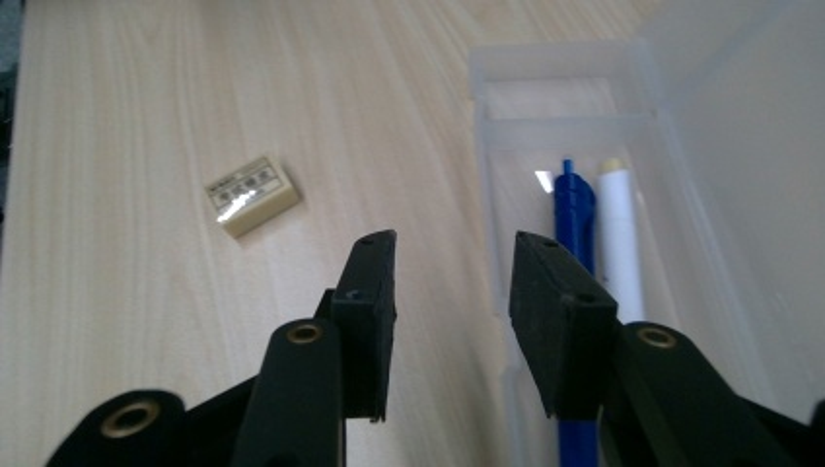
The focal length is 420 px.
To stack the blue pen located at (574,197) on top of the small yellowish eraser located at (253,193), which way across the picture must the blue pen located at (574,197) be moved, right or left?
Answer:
left
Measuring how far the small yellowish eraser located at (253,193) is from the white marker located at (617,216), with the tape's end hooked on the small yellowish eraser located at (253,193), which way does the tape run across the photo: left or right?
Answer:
right
